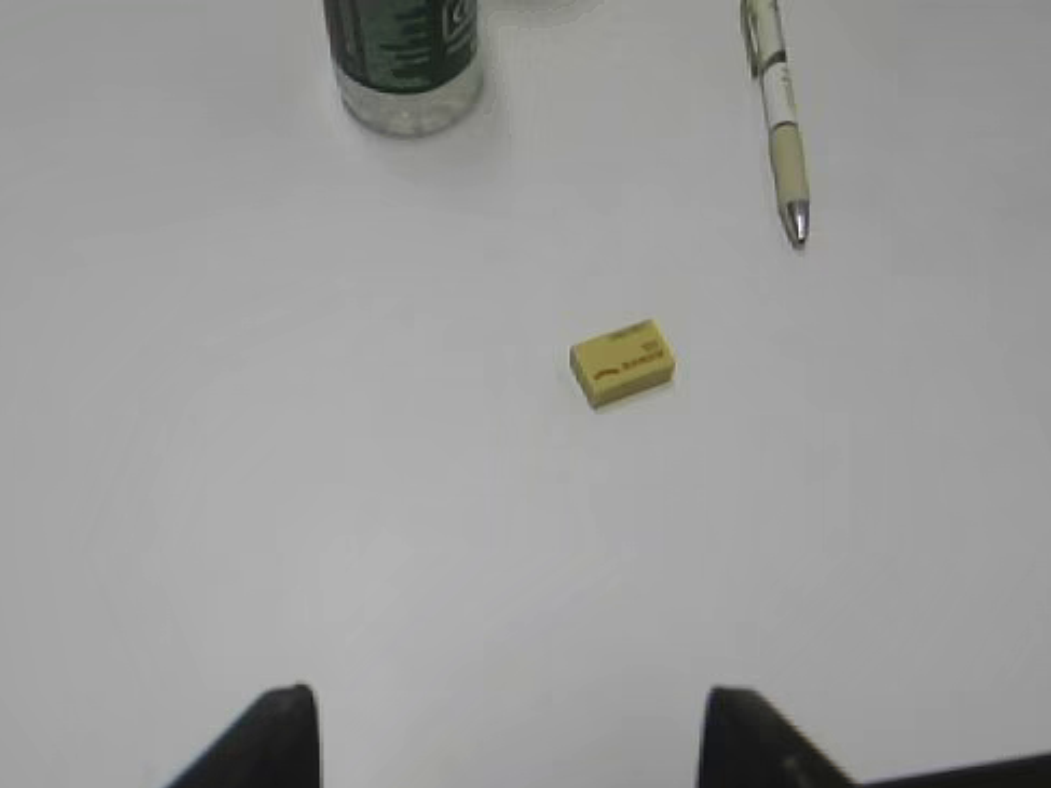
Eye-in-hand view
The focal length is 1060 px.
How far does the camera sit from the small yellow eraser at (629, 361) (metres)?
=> About 0.371 m.
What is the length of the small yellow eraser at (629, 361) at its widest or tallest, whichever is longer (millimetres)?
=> My estimate is 34 mm.
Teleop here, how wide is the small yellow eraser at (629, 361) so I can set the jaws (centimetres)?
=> Best guess: 2.2 cm.
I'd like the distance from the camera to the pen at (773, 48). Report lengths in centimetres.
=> Estimated at 43.8 cm.
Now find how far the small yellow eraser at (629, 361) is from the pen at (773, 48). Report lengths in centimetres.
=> Around 16.6 cm.
